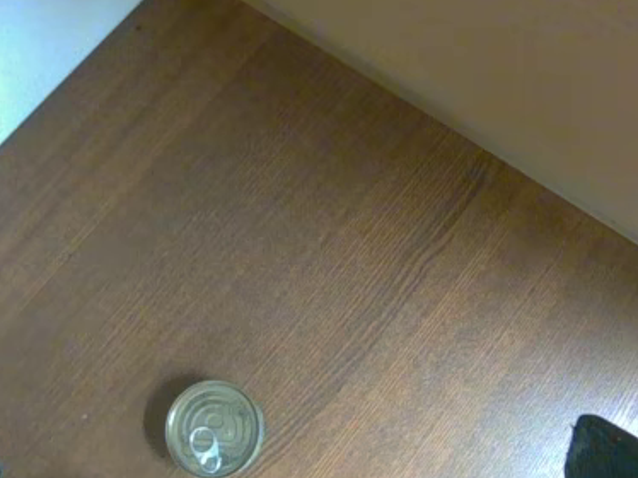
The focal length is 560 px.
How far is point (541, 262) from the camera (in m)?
0.486
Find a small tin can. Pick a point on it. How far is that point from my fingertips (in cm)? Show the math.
Where the fingertips would meet: at (283, 445), depth ≈ 9.5 cm
Small tin can: at (215, 417), depth ≈ 43.8 cm
Ahead = object depth − fingertip depth = 43.8 − 9.5 = 34.3 cm
Right of the fingertips ≈ -5.5 cm
Down from the fingertips ≈ 10.4 cm
Straight-line distance = √(ahead² + right² + down²) = √(34.3² + (-5.5)² + 10.4²) = 36.3 cm
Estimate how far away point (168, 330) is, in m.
0.494
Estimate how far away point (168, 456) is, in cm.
46.1
